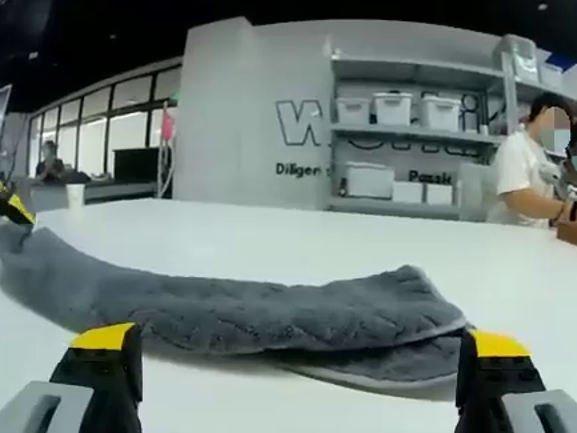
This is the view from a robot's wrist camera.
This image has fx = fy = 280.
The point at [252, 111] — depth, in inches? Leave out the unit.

108.6

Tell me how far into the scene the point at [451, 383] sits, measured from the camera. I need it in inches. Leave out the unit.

5.8

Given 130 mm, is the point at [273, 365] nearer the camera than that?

no

